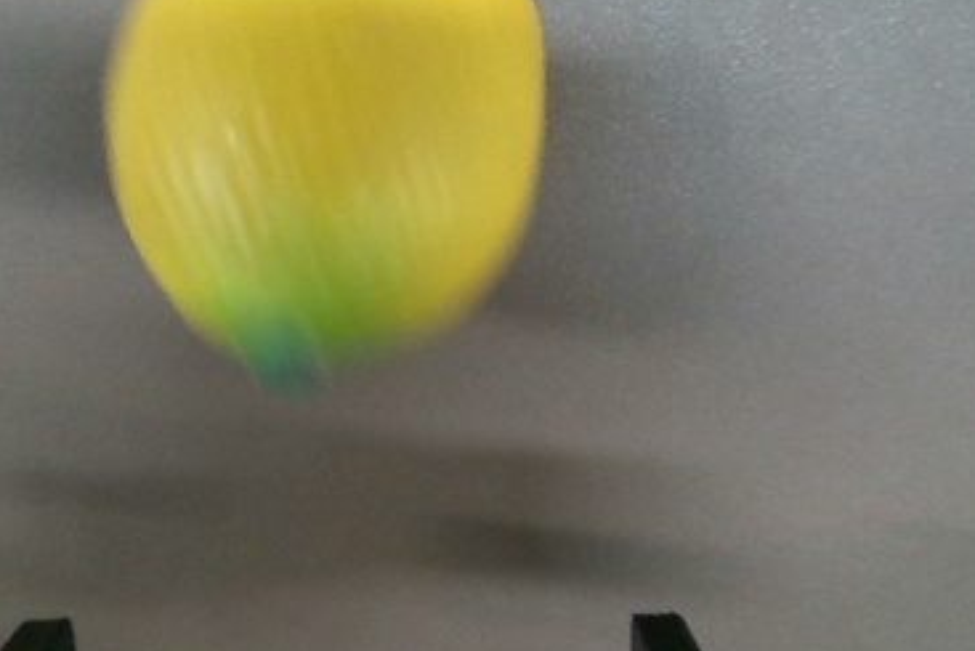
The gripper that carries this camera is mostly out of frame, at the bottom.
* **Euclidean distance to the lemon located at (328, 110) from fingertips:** 8.5 cm.
